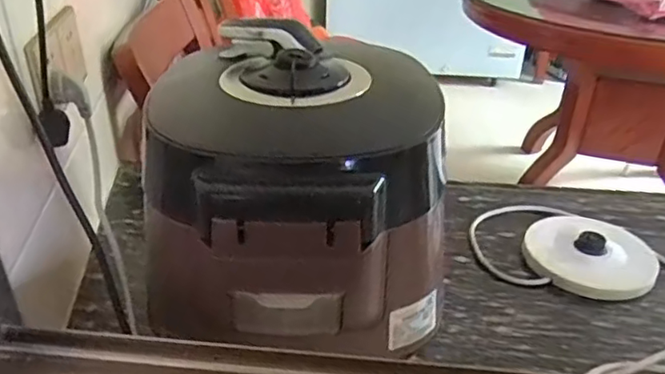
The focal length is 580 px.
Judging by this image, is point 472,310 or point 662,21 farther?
point 662,21

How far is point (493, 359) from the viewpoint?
60.5cm

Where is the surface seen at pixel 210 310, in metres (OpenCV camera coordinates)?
(-0.115, 0.116, 0.541)

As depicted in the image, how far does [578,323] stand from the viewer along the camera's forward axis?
0.656 m

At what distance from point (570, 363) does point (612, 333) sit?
0.072 m

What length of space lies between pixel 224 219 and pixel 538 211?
56.0cm

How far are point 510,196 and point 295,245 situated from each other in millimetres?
534

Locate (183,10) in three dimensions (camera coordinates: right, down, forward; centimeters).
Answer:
(-31.3, -36.9, 121.1)

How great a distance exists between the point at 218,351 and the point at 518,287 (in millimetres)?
437

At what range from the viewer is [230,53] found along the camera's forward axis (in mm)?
580

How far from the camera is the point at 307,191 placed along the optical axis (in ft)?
1.366

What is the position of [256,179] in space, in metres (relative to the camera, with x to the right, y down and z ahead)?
(-0.055, -0.005, 0.414)

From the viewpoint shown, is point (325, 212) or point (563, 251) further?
point (563, 251)

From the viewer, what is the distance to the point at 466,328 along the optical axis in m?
0.636

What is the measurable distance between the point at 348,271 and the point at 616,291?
402 mm

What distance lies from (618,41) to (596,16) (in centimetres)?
11.6

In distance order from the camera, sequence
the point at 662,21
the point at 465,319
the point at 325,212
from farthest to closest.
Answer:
the point at 662,21, the point at 465,319, the point at 325,212

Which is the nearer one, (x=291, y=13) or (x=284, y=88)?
(x=284, y=88)

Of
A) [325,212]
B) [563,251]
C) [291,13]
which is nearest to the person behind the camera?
[325,212]

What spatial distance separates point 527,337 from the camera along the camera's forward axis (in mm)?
633

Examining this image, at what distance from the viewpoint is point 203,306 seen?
1.772 feet

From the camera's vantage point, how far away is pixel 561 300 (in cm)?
68.7

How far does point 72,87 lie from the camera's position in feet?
2.021
